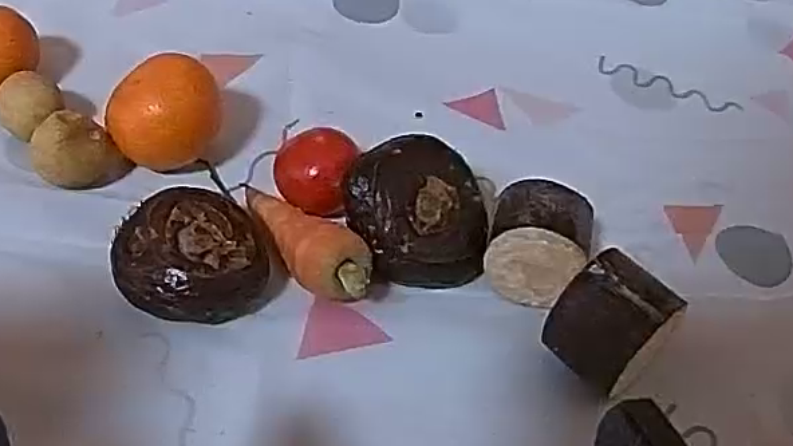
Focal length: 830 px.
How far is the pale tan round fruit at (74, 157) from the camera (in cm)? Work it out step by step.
True span ≈ 2.7 cm
Edge pixels: (48, 116), (92, 185)
Span in the image = sqrt((92 - 48)^2 + (185 - 116)^2) = 82 px
Distance = focal length * true span / span in the image = 830 * 2.7 / 82 = 27.3 cm
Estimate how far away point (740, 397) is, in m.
0.21
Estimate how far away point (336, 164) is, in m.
0.26
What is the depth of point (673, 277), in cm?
25.0
